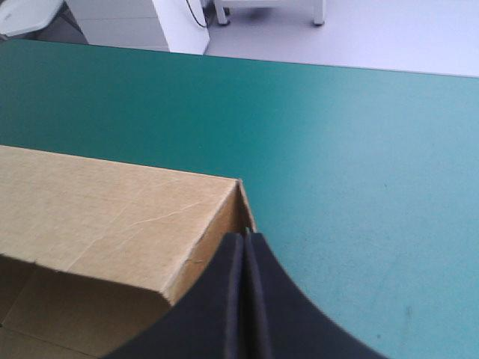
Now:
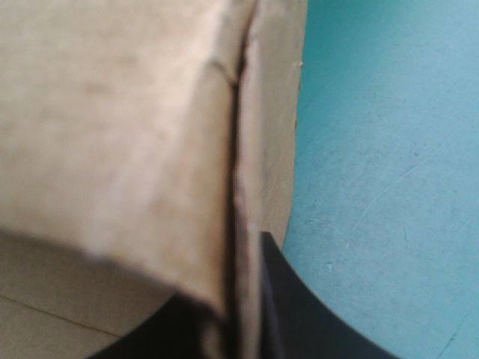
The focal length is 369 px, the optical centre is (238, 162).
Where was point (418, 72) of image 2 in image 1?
[299, 195]
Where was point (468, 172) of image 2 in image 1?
[333, 250]
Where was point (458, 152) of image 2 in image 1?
[326, 240]
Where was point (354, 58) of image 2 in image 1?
[263, 192]
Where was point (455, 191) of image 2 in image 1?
[328, 263]
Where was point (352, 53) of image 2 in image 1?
[262, 189]
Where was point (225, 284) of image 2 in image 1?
on the gripper
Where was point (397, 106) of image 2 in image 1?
[291, 218]
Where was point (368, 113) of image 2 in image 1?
[276, 225]
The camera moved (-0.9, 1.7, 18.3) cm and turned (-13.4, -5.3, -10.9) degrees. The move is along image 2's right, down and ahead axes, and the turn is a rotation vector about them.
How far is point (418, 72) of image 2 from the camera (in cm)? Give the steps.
Same point in image 1: (299, 195)
Lens distortion: small
Corrected for the turn = (299, 195) rotated by (13.4, 5.3, 10.9) degrees = (336, 123)
Parallax in x = 336 − 418 = -82 px
Pixels from centre = 336 − 238 = 98 px
Depth = (focal length × move right − pixels from centre × move ahead) ÷ parallax = (369 × (-0.9) − 98 × 18.3) ÷ (-82) = (-332.1 − 1793.4) ÷ (-82) = -2125.5 ÷ (-82) = 25.9 cm
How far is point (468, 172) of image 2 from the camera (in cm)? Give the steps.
Same point in image 1: (333, 250)
Lens distortion: small
Corrected for the turn = (333, 250) rotated by (13.4, 5.3, 10.9) degrees = (356, 183)
Parallax in x = 356 − 468 = -112 px
Pixels from centre = 356 − 238 = 118 px
Depth = (focal length × move right − pixels from centre × move ahead) ÷ parallax = (369 × (-0.9) − 118 × 18.3) ÷ (-112) = (-332.1 − 2159.4) ÷ (-112) = -2491.5 ÷ (-112) = 22.2 cm
